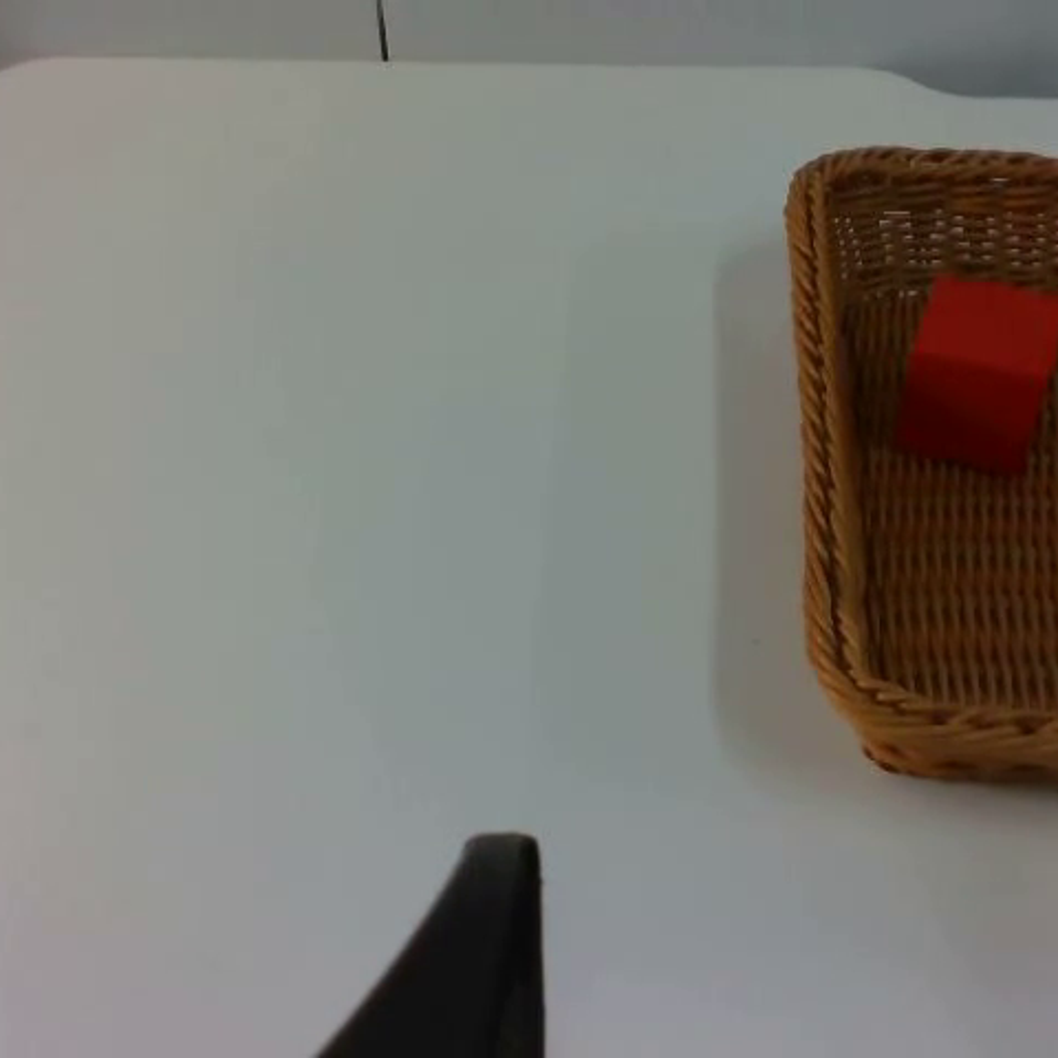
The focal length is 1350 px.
[request] What length does the red cube have in cm?
[reply] 6.9 centimetres
[request] is the red cube over 2 centimetres wide
(Y/N)
[reply] Y
[request] Find the distance between the red cube and the camera. Report lengths in cm.
[reply] 49.3 centimetres
